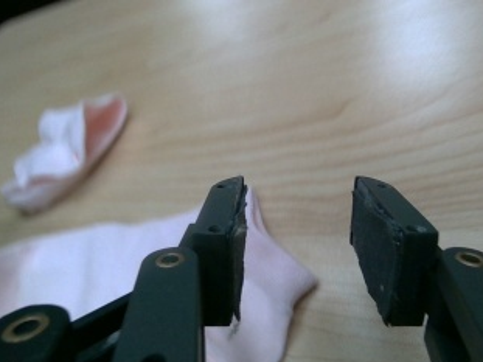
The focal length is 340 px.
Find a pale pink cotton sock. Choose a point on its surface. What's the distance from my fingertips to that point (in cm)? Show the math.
Where the fingertips would meet: at (299, 205), depth ≈ 11.2 cm
Pale pink cotton sock: at (79, 128), depth ≈ 22.1 cm
Ahead = object depth − fingertip depth = 22.1 − 11.2 = 10.9 cm
Right of the fingertips ≈ -13.6 cm
Down from the fingertips ≈ -4.5 cm
Distance = √(ahead² + right² + down²) = √(10.9² + (-13.6)² + (-4.5)²) = 18.0 cm
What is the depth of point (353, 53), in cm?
21.2
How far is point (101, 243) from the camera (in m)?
0.19
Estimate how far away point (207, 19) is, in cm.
31.5
